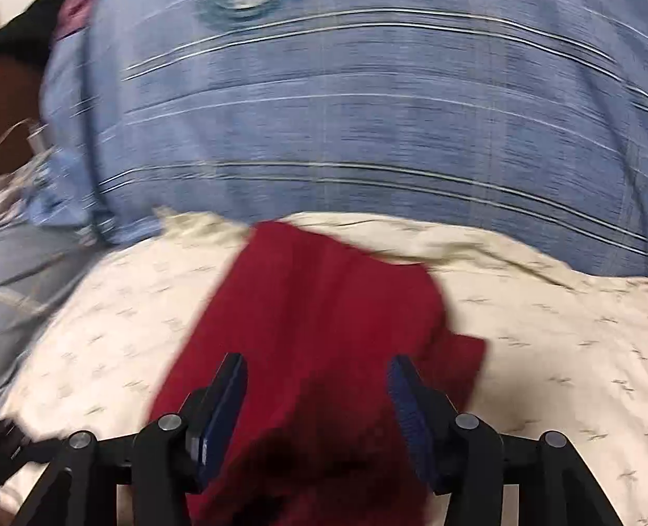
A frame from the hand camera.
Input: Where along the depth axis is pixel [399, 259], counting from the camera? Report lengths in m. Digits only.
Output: 0.301
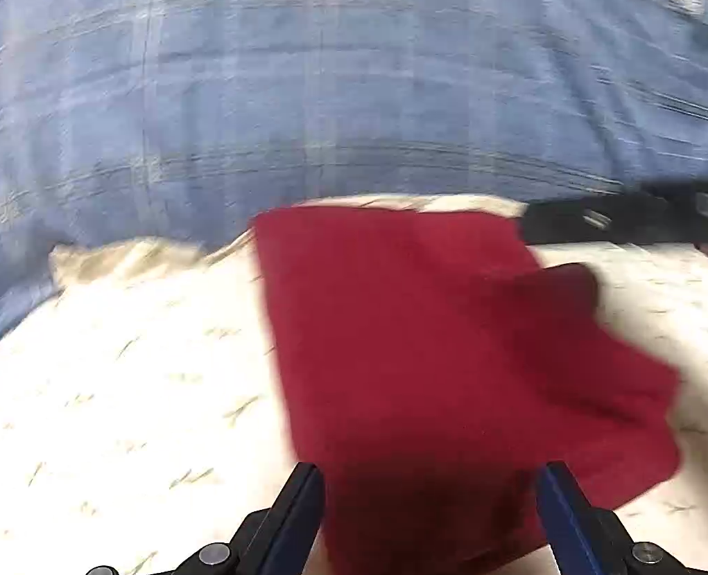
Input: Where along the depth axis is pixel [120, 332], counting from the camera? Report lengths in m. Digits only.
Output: 0.285
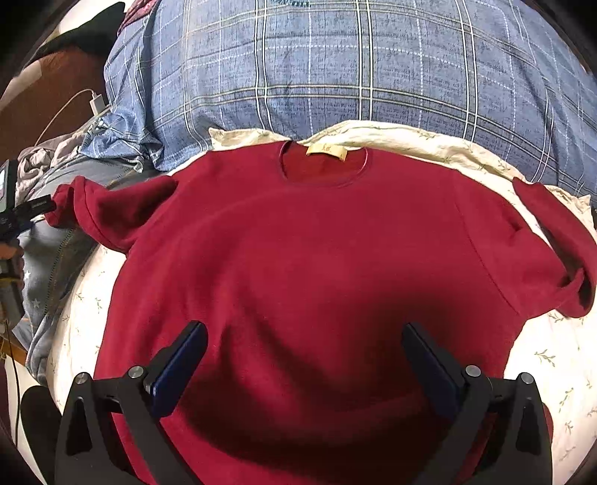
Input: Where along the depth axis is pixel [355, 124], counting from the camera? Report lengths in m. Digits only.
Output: 0.259
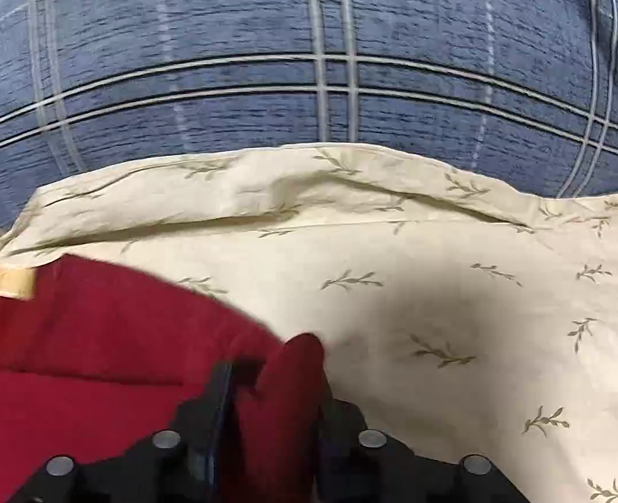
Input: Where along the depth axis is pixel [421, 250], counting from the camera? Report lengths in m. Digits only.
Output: 0.164
